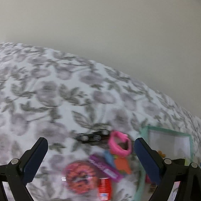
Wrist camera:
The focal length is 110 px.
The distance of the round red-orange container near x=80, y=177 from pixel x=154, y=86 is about 0.394 m.
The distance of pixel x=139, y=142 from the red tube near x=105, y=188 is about 0.140 m.
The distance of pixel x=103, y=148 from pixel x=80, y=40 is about 0.361 m.
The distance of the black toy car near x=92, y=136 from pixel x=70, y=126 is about 0.060 m.
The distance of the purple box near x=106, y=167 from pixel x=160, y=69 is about 0.363 m.
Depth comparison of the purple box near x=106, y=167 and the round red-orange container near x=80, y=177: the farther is the purple box.
